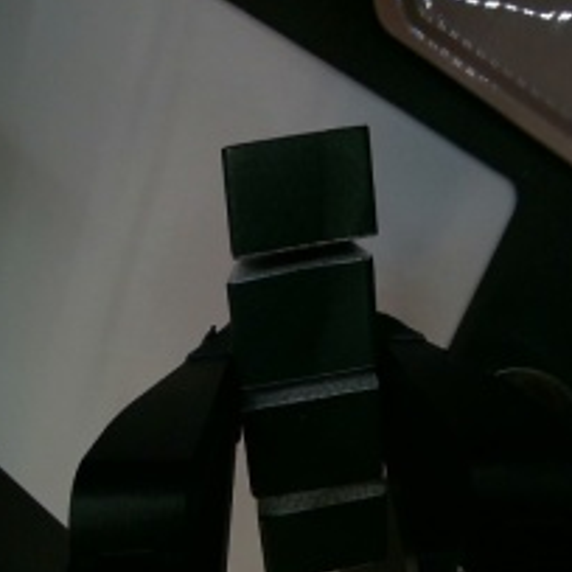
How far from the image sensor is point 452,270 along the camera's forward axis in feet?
0.73

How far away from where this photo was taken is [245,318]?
0.333ft

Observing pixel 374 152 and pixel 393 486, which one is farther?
pixel 374 152

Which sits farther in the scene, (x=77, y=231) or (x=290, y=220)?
(x=77, y=231)

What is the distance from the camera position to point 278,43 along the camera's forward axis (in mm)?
234

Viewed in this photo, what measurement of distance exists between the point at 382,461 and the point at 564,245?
164 mm

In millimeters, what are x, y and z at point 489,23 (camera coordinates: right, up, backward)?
(100, 96, -214)

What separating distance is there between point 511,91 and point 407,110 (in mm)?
49

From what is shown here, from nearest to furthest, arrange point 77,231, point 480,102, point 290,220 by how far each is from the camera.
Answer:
point 290,220, point 480,102, point 77,231

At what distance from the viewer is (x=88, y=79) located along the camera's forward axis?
0.892 ft

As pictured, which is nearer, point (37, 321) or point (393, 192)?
point (393, 192)

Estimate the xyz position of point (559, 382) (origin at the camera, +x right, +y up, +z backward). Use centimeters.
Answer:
(13.8, -3.6, -22.1)

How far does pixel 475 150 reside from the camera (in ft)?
0.72

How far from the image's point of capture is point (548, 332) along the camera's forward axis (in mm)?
220

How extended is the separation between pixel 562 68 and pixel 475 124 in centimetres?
4.2

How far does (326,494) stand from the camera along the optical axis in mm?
106

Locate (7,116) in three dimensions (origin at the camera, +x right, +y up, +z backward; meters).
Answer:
(-0.190, 0.087, -0.293)

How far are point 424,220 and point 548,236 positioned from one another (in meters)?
0.06

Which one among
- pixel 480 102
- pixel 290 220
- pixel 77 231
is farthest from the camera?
pixel 77 231

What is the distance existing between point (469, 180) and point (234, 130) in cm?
12.6

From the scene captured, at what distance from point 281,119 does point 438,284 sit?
0.11 meters

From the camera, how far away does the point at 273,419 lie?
0.337ft

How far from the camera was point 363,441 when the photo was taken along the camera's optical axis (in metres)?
0.10
